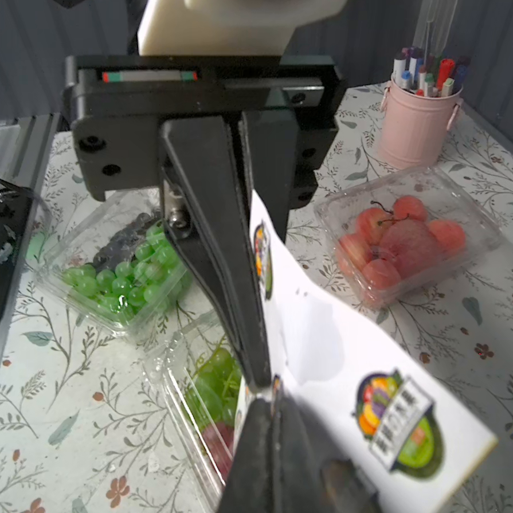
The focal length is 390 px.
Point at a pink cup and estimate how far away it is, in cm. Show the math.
Location: (418, 120)
Opposite edges: (383, 123), (448, 131)
Size in the image = sqrt((448 - 383)^2 + (131 - 123)^2) = 65 px
Actual size ≈ 8.8 cm
Depth = focal length * actual size / size in the image = 390 * 8.8 / 65 = 52.8 cm
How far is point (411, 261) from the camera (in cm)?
39.7
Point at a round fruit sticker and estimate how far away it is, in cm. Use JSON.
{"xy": [261, 247], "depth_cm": 11.1}
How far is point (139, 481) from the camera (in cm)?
31.1
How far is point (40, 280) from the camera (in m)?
0.383
